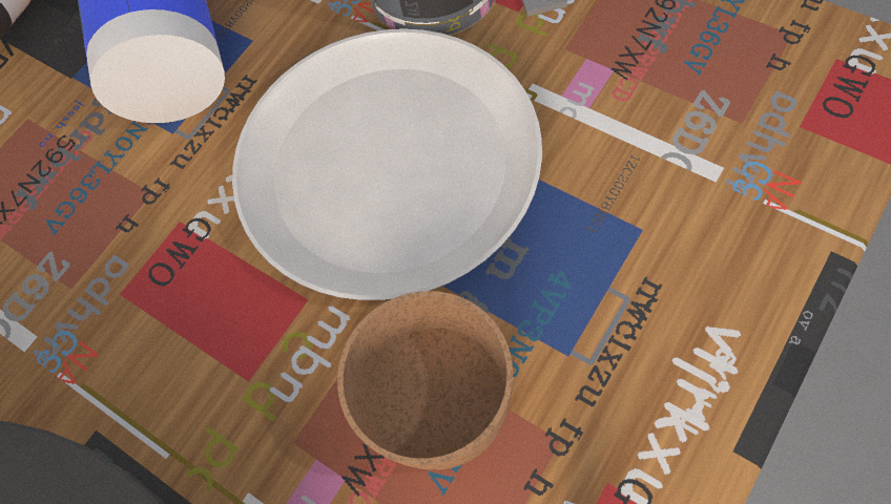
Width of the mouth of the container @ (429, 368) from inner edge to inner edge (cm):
5.8
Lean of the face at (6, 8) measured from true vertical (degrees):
19
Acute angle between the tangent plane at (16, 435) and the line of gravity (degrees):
16
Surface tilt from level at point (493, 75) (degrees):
38
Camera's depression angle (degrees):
65
